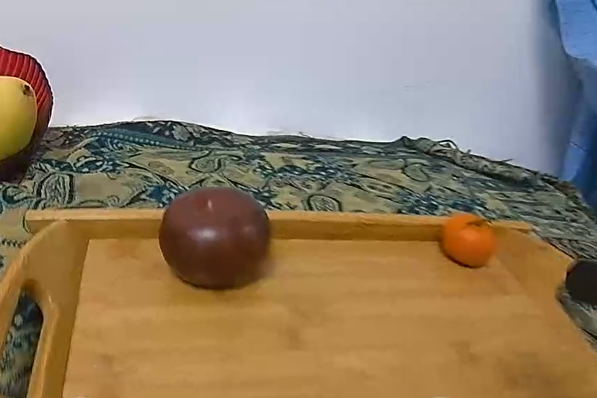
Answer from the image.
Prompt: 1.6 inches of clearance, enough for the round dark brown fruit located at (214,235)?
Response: no

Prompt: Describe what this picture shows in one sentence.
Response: A wooden tray holding a round dark brown object and a small orange fruit sits on a patterned cloth in front of a pale wall.

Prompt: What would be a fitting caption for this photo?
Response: Two round items resting on a wooden tray.

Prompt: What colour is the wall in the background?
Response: The wall is white.

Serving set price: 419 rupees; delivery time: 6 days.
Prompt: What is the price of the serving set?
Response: 419 rupees

